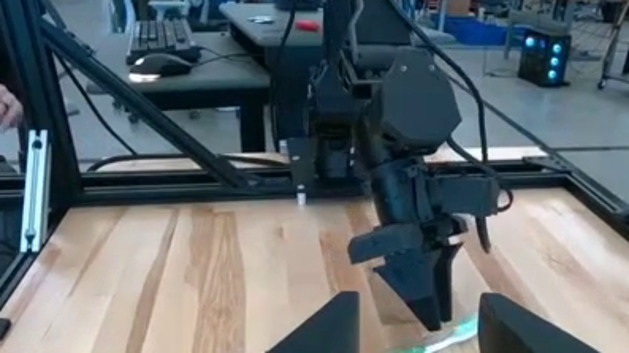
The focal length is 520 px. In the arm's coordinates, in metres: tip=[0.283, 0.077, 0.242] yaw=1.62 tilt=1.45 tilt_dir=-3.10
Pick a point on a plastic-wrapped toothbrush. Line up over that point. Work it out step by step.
Plastic-wrapped toothbrush: at (463, 333)
Spot straight below the gripper: below the picture
Gap right in the picture ≈ 0.086 m
Gap up in the picture ≈ 0.304 m
Picture right, in the arm's axes = (cos(yaw), sin(yaw)) = (cos(1.62), sin(1.62)) = (-0.049, 0.999)
Picture up, in the arm's axes = (-sin(yaw), cos(yaw)) = (-0.999, -0.049)
Move = gap right × picture right + gap up × picture up = 0.086 × (-0.049, 0.999) + 0.304 × (-0.999, -0.049) = (-0.308, 0.071) m
Target = tip + move = (0.283, 0.077) + (-0.308, 0.071) = (-0.025, 0.148) m
Length of the move = √((-0.308)² + 0.071²) = 0.316 m
Lined up to begin with (within 0.02 m)? 0.316 ≥ 0.02, so no
